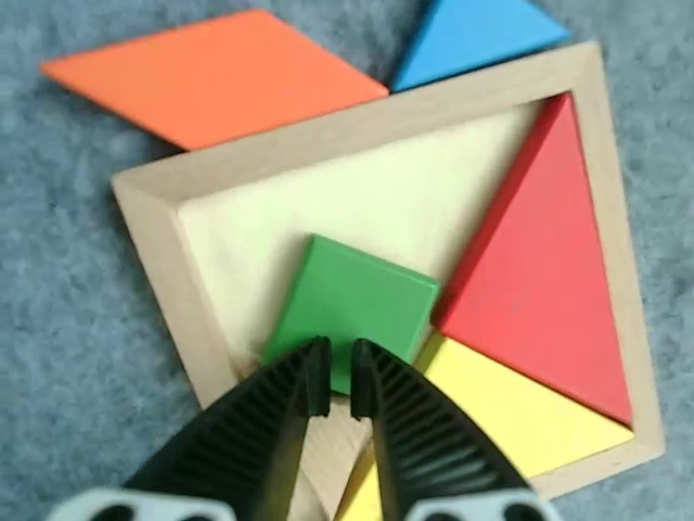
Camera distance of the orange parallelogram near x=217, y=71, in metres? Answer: Around 0.107 metres.
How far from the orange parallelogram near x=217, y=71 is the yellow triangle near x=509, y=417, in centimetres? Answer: It comes to 11.4 centimetres.
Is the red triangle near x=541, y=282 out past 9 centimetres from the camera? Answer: Yes.
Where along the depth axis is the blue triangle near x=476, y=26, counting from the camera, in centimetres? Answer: Its depth is about 11.6 centimetres.
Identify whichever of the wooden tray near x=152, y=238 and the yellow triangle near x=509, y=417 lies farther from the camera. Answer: Probably the yellow triangle.
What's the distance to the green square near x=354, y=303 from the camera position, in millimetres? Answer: Roughly 121 millimetres from the viewpoint.
